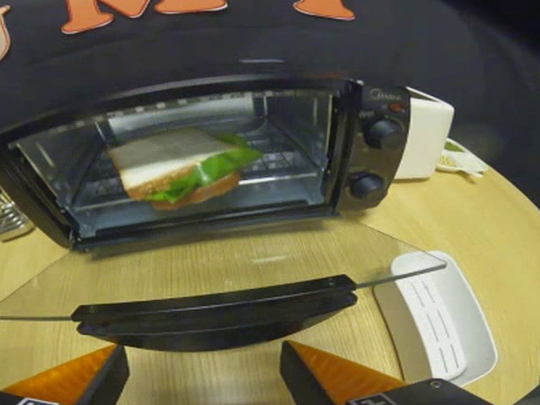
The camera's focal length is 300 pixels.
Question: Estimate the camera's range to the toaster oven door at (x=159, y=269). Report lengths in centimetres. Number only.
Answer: 28

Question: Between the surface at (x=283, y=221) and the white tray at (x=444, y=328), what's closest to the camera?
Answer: white tray at (x=444, y=328)

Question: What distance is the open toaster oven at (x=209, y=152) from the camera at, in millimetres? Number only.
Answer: 278

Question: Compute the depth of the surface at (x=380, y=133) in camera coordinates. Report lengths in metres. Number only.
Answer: 0.24

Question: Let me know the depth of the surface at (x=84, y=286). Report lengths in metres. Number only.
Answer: 0.26

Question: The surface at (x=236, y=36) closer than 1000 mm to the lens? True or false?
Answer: true

